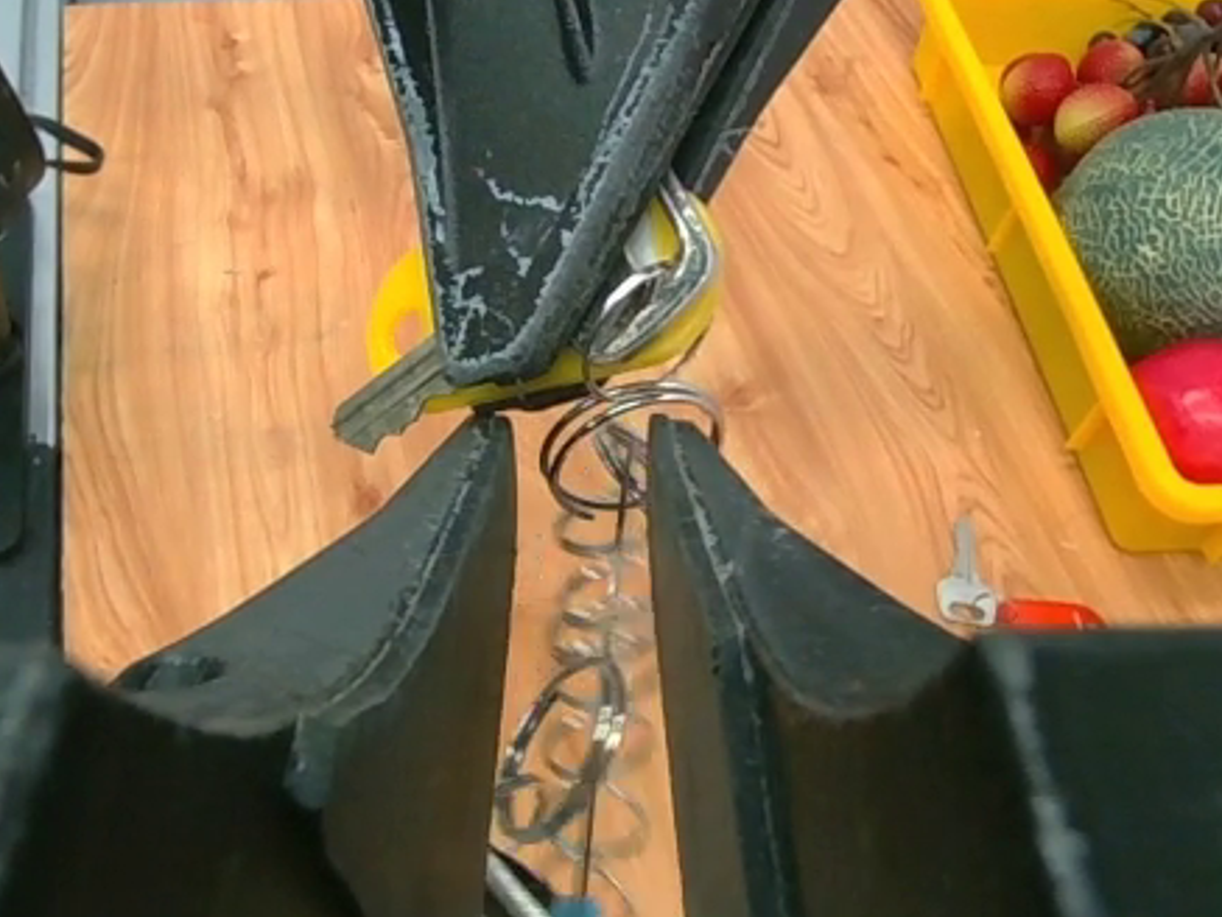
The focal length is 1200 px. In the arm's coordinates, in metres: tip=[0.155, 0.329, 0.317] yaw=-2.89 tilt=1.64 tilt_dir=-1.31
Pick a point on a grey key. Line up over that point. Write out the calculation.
Grey key: pixel (387, 401)
Spot straight below the gripper: (546, 448)
Gap right in the picture ≈ -0.019 m
Gap up in the picture ≈ 0.001 m
Picture right, in the arm's axes = (cos(yaw), sin(yaw)) = (cos(-2.89), sin(-2.89)) = (-0.969, -0.249)
Picture up, in the arm's axes = (-sin(yaw), cos(yaw)) = (0.249, -0.969)
Move = gap right * picture right + gap up * picture up = -0.019 * (-0.969, -0.249) + 0.001 * (0.249, -0.969) = (0.019, 0.004) m
Goal = tip + move = (0.155, 0.329) + (0.019, 0.004) = (0.174, 0.333) m
Distance to move = sqrt(0.019^2 + 0.004^2) = 0.019 m
Lined up already (within 0.02 m)? 0.019 < 0.02, so yes
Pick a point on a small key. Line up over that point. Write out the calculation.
Small key: pixel (966, 596)
Spot straight below the gripper: (546, 448)
Gap right in the picture ≈ 0.209 m
Gap up in the picture ≈ 0.166 m, ignoring height (the point only appears below the landing spot because of the viewpoint)
Picture right, in the arm's axes = (cos(yaw), sin(yaw)) = (cos(-2.89), sin(-2.89)) = (-0.969, -0.249)
Picture up, in the arm's axes = (-sin(yaw), cos(yaw)) = (0.249, -0.969)
Move = gap right * picture right + gap up * picture up = 0.209 * (-0.969, -0.249) + 0.166 * (0.249, -0.969) = (-0.161, -0.213) m
Goal = tip + move = (0.155, 0.329) + (-0.161, -0.213) = (-0.006, 0.116) m
Distance to move = sqrt((-0.161)^2 + (-0.213)^2) = 0.267 m
Lined up already (within 0.02 m)? 0.267 >= 0.02, so no
